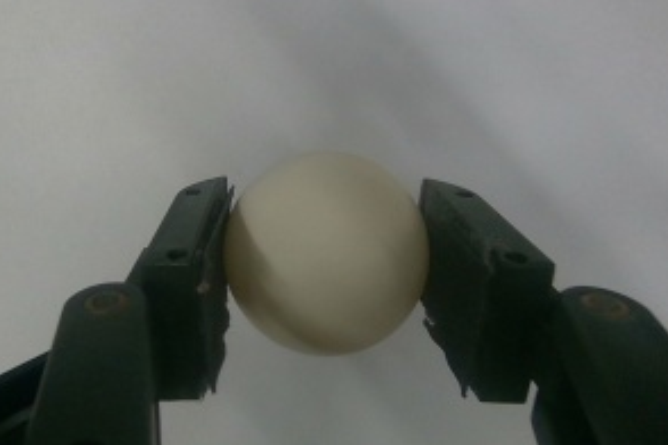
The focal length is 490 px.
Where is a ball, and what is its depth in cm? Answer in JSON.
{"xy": [328, 255], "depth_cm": 8.8}
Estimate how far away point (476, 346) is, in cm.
7.6
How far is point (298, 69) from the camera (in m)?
0.174
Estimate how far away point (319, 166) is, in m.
0.096
